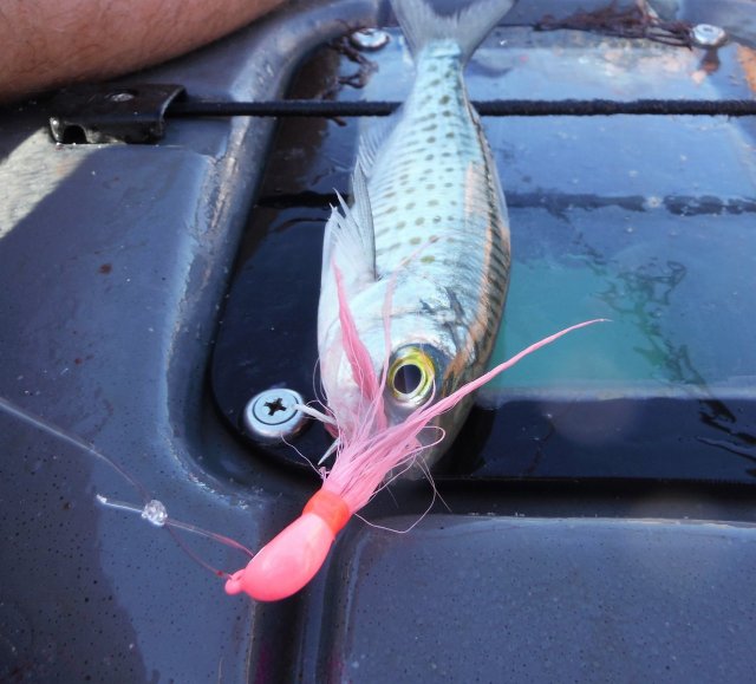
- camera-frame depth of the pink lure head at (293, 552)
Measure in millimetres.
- 158 millimetres
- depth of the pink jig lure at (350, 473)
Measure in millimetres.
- 176 millimetres
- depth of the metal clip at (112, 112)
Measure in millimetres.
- 277 millimetres
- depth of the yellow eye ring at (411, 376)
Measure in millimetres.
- 195 millimetres
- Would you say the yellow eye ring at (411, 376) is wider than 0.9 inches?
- no
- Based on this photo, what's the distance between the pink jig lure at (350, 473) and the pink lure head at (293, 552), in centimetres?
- 2.2 centimetres
